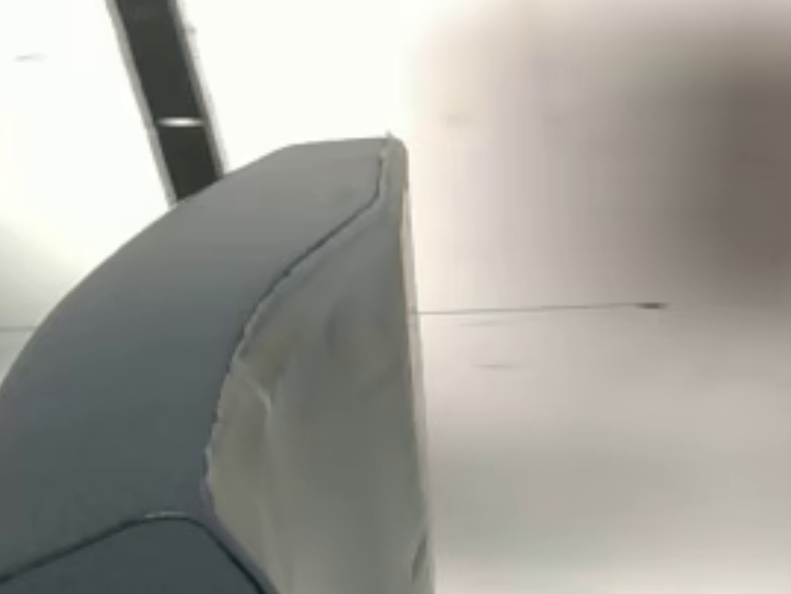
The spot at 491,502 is 0 cm above the table.
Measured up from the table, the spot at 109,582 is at 24 cm.
